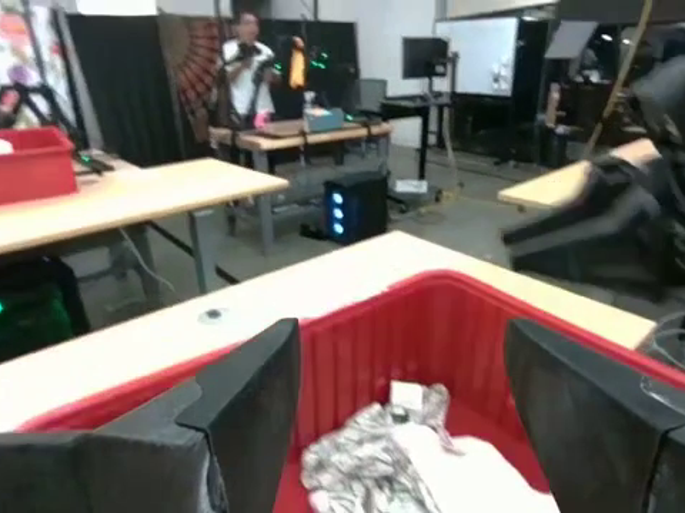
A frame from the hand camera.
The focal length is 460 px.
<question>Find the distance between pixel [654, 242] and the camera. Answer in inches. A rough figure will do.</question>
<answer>10 in</answer>
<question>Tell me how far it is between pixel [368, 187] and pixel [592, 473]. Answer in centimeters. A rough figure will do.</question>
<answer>325 cm</answer>
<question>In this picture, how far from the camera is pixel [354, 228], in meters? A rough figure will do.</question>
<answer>3.30 m</answer>
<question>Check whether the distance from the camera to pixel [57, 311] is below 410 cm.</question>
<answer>yes</answer>
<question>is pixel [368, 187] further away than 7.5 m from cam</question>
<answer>no</answer>
